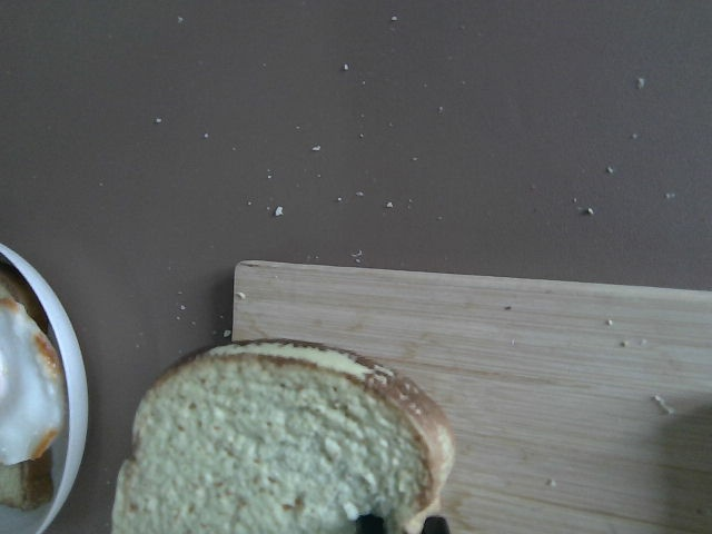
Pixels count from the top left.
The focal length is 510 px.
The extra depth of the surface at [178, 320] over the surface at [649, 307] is 8.9 cm.
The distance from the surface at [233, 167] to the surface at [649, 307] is 20.4 cm.
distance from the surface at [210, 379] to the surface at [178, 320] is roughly 14.8 cm
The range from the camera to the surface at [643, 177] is 21.0 cm.
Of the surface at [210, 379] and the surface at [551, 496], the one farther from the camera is the surface at [551, 496].
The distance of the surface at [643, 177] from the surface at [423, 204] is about 9.1 cm.
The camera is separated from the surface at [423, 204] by 23.9 cm.
